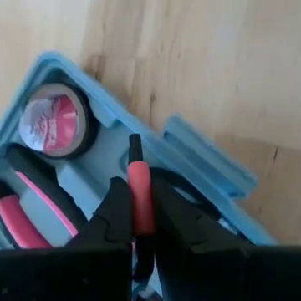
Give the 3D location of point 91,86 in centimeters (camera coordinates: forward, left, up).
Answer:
(13.4, 3.0, 3.2)

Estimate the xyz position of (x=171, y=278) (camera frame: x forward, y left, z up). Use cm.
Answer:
(7.2, -0.5, -3.3)

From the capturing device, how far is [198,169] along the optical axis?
0.390ft

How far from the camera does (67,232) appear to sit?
0.478 feet

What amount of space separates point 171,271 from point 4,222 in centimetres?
12.0

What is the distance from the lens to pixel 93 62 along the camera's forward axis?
0.529 ft

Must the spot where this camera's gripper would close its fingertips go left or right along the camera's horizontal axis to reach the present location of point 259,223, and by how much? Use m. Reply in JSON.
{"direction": "right", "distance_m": 0.056}

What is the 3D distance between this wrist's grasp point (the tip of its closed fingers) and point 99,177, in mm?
46

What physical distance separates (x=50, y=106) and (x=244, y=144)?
0.100 metres

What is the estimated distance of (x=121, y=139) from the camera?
0.145 m

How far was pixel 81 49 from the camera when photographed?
0.163 meters

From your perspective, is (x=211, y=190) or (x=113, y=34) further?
(x=113, y=34)

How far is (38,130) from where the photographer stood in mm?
138

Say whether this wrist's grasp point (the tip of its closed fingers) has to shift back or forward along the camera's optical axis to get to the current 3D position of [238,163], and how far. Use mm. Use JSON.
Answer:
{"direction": "forward", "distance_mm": 30}

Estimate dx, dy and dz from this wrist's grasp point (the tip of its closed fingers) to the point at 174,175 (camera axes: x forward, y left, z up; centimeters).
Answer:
(1.6, -1.4, 0.8)

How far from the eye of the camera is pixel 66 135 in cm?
13.7

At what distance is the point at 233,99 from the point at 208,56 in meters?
0.025

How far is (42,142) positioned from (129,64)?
6.6cm

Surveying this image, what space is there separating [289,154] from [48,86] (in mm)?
123

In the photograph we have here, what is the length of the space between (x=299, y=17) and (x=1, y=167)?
0.571 feet

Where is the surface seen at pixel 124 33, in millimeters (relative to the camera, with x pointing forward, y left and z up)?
(154, 15, 67)

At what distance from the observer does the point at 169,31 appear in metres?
0.147

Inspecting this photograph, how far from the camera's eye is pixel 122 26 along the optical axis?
155 millimetres

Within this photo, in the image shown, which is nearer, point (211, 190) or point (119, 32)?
point (211, 190)
